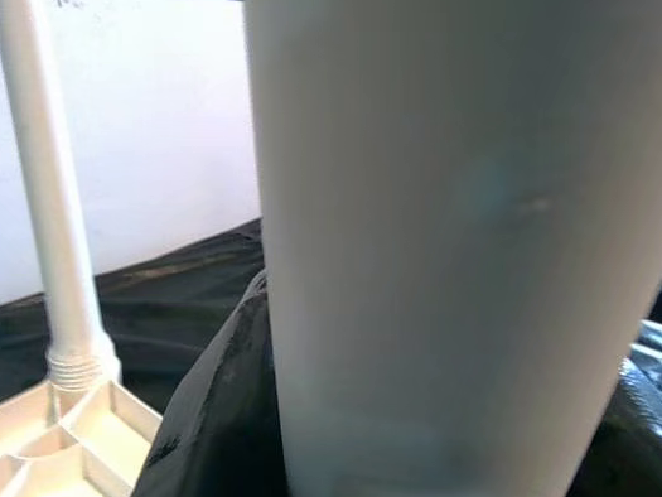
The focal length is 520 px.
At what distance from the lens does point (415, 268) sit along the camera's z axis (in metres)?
0.05

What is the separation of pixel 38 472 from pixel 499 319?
16.69 inches

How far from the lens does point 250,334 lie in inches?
2.76

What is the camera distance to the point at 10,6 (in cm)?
35.1

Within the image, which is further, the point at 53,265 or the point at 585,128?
the point at 53,265

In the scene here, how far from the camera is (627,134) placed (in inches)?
1.65

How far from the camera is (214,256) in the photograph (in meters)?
0.81

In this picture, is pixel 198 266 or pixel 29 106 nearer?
pixel 29 106

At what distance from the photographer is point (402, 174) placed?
0.151 ft

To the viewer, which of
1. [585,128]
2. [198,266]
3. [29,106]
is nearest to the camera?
[585,128]

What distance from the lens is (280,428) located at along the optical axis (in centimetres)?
6.1

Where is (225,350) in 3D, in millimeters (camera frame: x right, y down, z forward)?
(-14, 14, 69)

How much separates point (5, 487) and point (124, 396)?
0.364ft

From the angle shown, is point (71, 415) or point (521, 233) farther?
point (71, 415)

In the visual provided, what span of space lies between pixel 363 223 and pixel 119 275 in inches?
29.51

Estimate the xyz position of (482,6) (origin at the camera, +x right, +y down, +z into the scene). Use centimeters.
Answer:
(1.2, -1.9, 3.9)

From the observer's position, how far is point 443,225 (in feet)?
0.15

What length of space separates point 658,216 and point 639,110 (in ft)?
0.04

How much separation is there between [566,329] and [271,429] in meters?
0.04

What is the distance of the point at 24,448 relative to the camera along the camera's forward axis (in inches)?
14.94

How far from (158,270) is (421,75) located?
766mm

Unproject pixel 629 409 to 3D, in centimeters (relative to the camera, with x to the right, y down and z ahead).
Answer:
(3.7, 2.0, 6.1)

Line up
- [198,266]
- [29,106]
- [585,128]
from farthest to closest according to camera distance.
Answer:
[198,266], [29,106], [585,128]
